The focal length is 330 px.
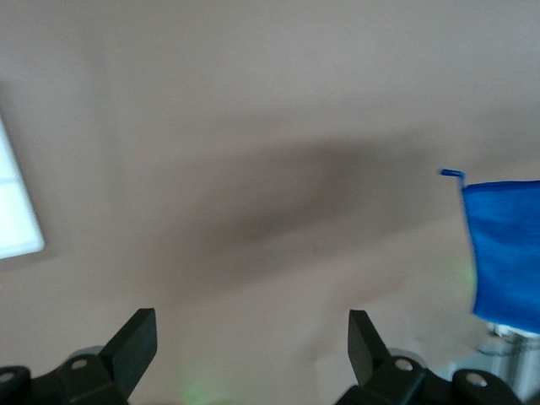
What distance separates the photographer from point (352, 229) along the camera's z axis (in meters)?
0.670

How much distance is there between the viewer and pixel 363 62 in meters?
0.576

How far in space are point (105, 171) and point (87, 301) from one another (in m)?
0.212

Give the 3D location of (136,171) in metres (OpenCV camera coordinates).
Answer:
(-0.204, -0.052, 0.488)

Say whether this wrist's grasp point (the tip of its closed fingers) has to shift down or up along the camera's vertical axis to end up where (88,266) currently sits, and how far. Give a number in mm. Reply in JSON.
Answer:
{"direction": "down", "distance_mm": 30}

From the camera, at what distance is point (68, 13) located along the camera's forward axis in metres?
0.409

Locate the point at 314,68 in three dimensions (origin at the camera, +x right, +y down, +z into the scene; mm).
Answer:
(70, -230, 546)

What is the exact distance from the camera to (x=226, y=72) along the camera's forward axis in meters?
0.497

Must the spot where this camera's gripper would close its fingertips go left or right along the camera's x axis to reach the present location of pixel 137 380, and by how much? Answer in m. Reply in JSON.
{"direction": "left", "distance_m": 0.044}

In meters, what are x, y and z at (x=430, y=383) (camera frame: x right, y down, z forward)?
(0.050, 0.056, 0.102)

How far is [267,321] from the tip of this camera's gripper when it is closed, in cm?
51.9

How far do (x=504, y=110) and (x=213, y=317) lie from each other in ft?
2.555

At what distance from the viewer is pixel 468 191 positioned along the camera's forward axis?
0.461 meters

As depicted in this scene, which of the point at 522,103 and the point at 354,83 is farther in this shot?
the point at 522,103

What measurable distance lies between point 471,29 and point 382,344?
0.748m

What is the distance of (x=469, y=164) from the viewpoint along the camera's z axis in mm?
742

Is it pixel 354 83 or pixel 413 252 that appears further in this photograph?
pixel 413 252

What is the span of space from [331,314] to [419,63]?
53.9 centimetres

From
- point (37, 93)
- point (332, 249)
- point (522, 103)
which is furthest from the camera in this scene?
point (522, 103)

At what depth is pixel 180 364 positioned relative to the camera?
0.608 m

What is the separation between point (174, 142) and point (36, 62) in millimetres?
192

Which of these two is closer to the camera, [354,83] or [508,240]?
[508,240]

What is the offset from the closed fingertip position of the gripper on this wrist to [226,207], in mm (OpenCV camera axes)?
(-68, -59, 393)

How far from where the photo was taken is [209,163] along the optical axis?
0.525m

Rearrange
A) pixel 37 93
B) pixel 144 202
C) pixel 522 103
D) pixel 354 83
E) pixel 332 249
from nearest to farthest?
1. pixel 37 93
2. pixel 144 202
3. pixel 354 83
4. pixel 332 249
5. pixel 522 103

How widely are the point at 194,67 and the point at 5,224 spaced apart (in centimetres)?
33.9

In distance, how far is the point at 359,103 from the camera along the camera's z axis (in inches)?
23.47
